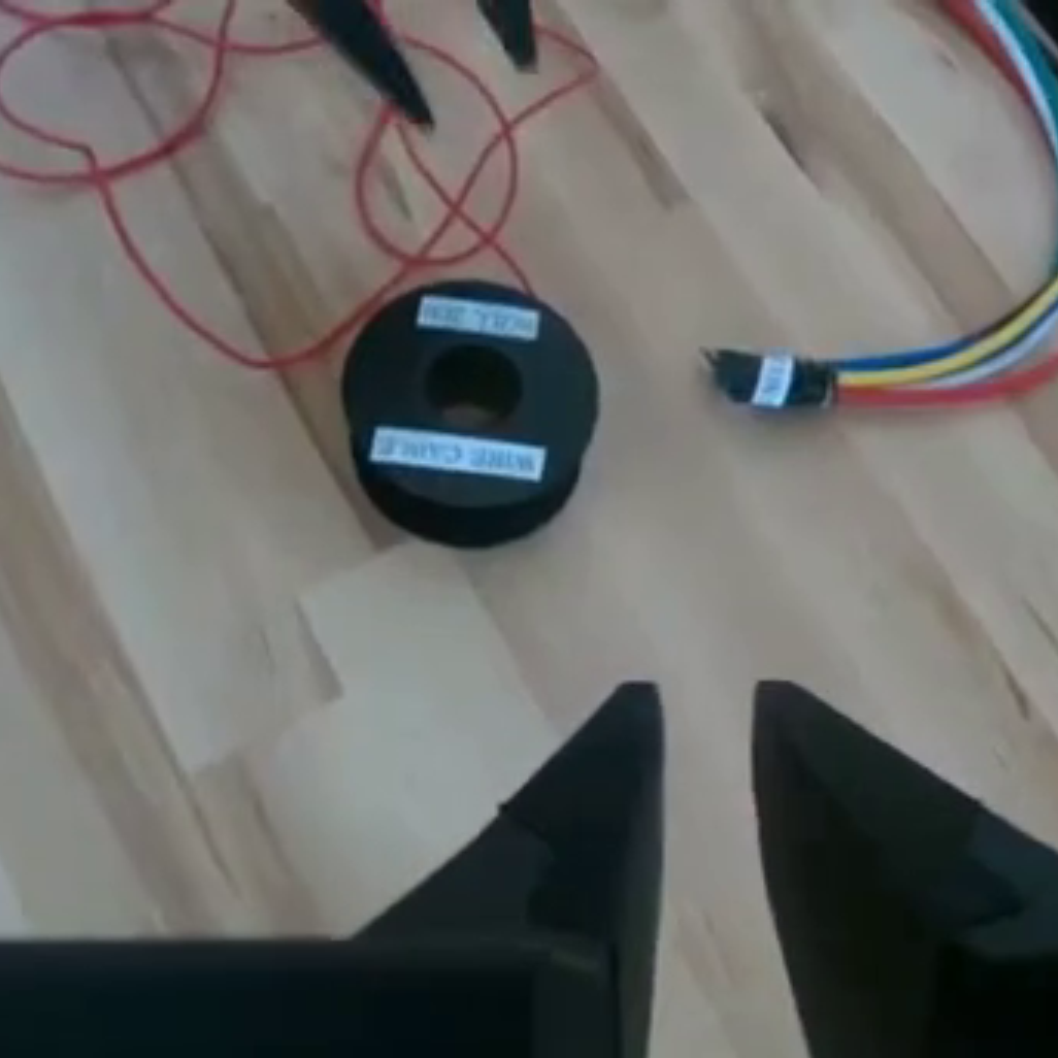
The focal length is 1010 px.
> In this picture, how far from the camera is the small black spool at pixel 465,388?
around 28.1 centimeters
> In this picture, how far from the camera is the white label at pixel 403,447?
around 26.1 centimeters
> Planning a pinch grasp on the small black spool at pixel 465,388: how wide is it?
around 6.5 centimeters
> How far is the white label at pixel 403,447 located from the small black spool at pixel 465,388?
around 3.0 centimeters
